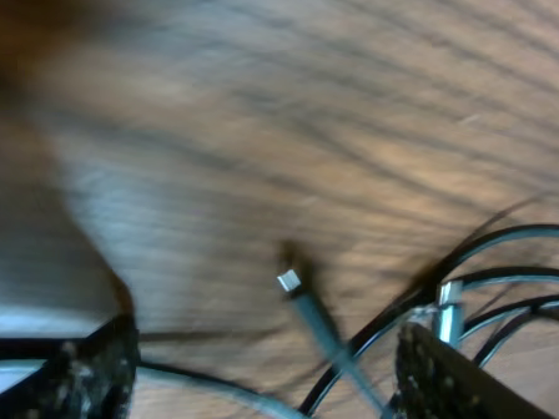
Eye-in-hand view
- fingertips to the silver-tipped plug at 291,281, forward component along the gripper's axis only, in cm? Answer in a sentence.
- The silver-tipped plug at 291,281 lies ahead of the gripper tips, along the gripper axis, by 2.1 centimetres.
